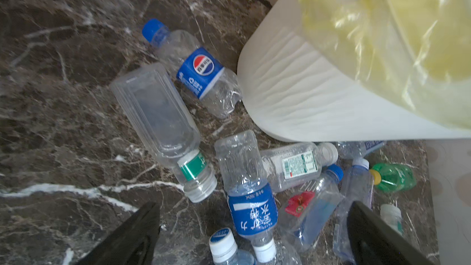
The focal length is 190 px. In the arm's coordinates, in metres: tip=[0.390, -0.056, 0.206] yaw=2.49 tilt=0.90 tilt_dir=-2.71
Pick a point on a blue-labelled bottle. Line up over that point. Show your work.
Blue-labelled bottle: pixel (252, 208)
Spot straight below the gripper: (178, 186)
Offset right in the picture ≈ 0.083 m
Offset up in the picture ≈ -0.025 m
Picture right, in the arm's axes = (cos(yaw), sin(yaw)) = (cos(2.49), sin(2.49)) = (-0.795, 0.606)
Picture up, in the arm's axes = (-sin(yaw), cos(yaw)) = (-0.606, -0.795)
Move = offset right × picture right + offset up × picture up = 0.083 × (-0.795, 0.606) + (-0.025) × (-0.606, -0.795) = (-0.051, 0.070) m
Target = tip + move = (0.390, -0.056) + (-0.051, 0.070) = (0.339, 0.014) m
Length of the move = √((-0.051)² + 0.070²) = 0.087 m
Lined up before the move (within 0.02 m)? 0.087 ≥ 0.02, so no
